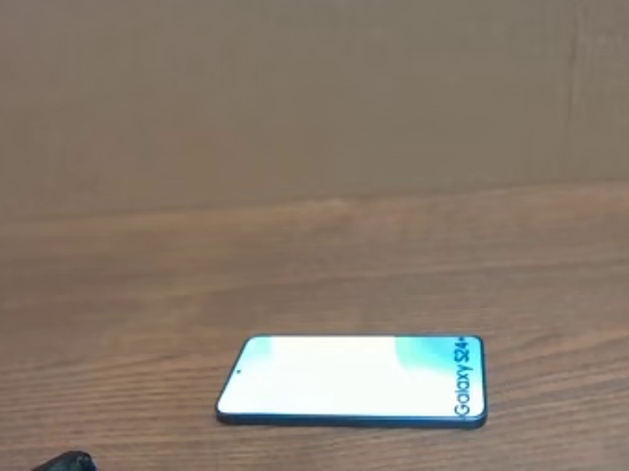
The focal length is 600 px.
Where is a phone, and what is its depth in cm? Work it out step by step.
Position in the image: (308, 380)
Endpoints: (226, 382), (485, 382)
Span in the image = 485 - 226 = 259 px
True span ≈ 16.0 cm
Distance from the camera = focal length · true span / span in the image = 600 · 16.0 / 259 = 37.1 cm
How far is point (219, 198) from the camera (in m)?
0.630
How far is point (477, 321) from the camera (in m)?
0.419
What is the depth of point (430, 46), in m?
0.554
